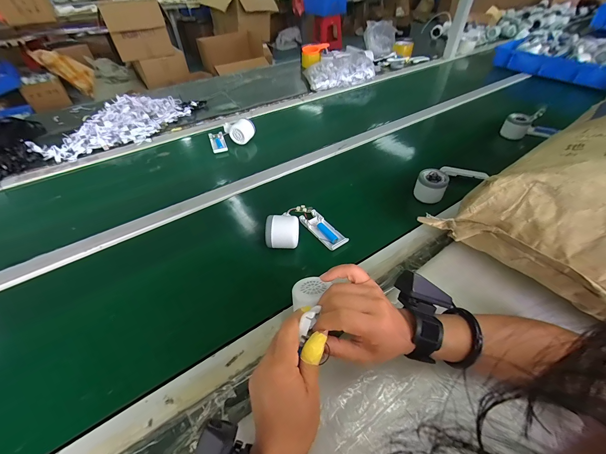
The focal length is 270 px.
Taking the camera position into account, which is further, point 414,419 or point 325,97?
point 325,97

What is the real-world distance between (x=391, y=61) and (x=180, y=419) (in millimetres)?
1424

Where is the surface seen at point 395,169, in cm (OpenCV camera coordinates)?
(21.3, -13.4, 62.2)

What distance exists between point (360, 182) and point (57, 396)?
2.600 ft

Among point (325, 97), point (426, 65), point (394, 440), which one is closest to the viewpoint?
point (394, 440)

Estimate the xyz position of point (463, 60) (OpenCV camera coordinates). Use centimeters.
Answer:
(74.0, -77.0, 124.4)

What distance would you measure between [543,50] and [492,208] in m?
1.170

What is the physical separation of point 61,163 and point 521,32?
2.083 meters

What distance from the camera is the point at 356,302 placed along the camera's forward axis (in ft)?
0.925

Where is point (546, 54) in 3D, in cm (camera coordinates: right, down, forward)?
(95.5, -67.8, 105.8)

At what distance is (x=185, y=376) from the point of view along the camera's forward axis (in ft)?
1.137

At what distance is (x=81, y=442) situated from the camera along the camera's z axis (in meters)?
0.303

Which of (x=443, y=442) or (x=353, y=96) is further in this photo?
(x=353, y=96)

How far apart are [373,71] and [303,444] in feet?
3.821

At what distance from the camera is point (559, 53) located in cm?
103.5

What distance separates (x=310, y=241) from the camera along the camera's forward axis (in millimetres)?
511

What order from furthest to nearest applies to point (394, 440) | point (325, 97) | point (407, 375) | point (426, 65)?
1. point (426, 65)
2. point (325, 97)
3. point (407, 375)
4. point (394, 440)

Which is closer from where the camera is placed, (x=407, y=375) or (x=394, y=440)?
(x=394, y=440)

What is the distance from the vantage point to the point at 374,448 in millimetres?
296

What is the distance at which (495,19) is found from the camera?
1607 mm

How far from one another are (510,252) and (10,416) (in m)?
0.879

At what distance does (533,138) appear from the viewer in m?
0.805

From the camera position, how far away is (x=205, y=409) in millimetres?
320
